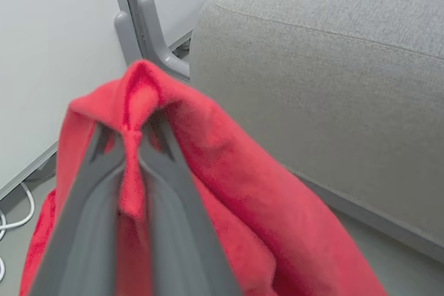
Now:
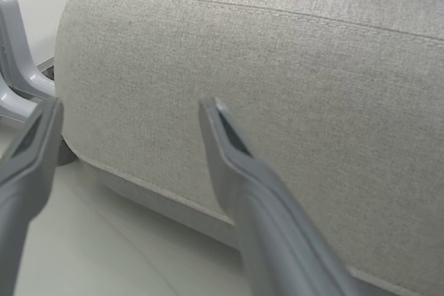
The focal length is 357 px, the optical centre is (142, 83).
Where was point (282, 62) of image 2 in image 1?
[371, 82]
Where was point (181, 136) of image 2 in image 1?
[291, 126]
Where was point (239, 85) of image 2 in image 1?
[336, 96]
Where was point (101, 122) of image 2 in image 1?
[228, 109]
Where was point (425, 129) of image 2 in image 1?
out of view
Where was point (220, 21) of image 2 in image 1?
[323, 47]
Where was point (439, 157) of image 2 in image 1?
out of view
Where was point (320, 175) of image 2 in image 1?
[402, 166]
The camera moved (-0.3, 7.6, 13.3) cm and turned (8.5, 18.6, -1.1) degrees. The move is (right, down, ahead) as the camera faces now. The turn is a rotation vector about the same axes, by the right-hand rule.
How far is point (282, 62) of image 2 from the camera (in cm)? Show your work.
Same point in image 1: (371, 82)
Lens distortion: small
Without the rotation = (371, 82) rotated by (-8.5, -18.6, 1.1) degrees = (232, 135)
Shift in y = 135 - 62 = 73 px
Pixels from centre = 135 - 83 = 52 px
Depth = (focal length * move down - pixels from centre * move ahead) / shift = (357 * 7.6 - 52 * 13.3) / 73 = (2713.2 - 691.6) / 73 = 2021.6 / 73 = 27.7 cm
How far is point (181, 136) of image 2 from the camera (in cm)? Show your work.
Same point in image 1: (291, 126)
Lens distortion: small
Without the rotation = (291, 126) rotated by (-8.5, -18.6, 1.1) degrees = (168, 178)
Shift in y = 178 - 136 = 42 px
Pixels from centre = 178 - 83 = 95 px
Depth = (focal length * move down - pixels from centre * move ahead) / shift = (357 * 7.6 - 95 * 13.3) / 42 = (2713.2 - 1263.5) / 42 = 1449.7 / 42 = 34.5 cm
